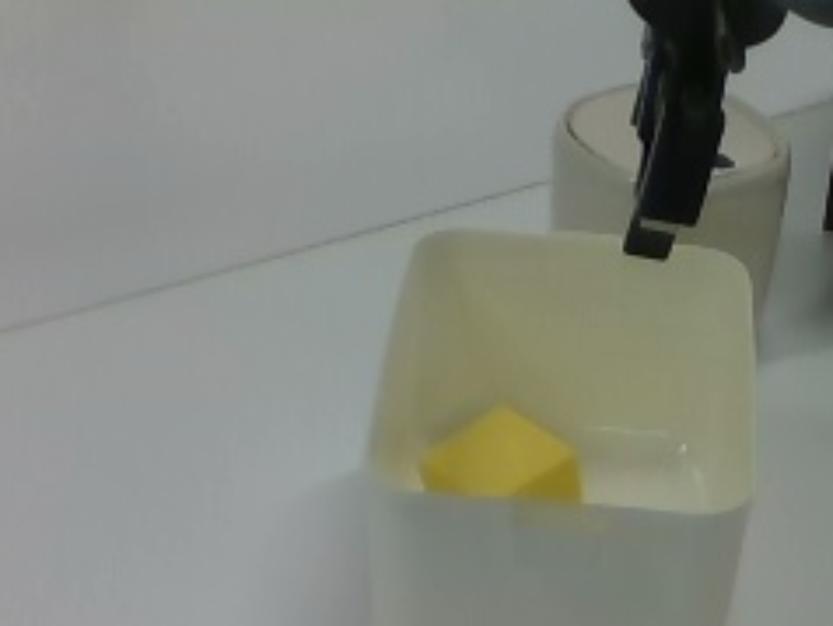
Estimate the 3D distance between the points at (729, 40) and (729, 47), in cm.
0.4
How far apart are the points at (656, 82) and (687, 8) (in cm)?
5.3
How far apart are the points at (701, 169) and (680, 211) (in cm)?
2.6
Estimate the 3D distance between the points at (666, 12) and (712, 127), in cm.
5.2
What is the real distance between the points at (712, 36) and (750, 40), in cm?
1.8
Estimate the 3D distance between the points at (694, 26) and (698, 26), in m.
0.001
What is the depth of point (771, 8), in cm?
90.3
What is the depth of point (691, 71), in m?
0.916
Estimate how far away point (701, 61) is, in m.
0.912
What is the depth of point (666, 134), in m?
0.901
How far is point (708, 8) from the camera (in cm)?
89.3
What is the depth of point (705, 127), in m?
0.899
